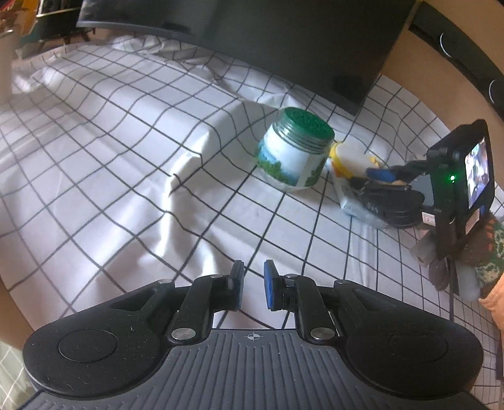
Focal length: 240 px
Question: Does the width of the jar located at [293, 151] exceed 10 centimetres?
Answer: no

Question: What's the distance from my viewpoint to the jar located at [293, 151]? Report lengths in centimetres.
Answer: 23.9 centimetres

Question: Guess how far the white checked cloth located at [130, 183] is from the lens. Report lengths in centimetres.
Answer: 21.1 centimetres

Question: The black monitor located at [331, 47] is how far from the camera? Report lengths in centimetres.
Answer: 29.0 centimetres

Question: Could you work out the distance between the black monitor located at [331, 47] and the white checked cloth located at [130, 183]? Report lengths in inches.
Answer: 13.1 inches

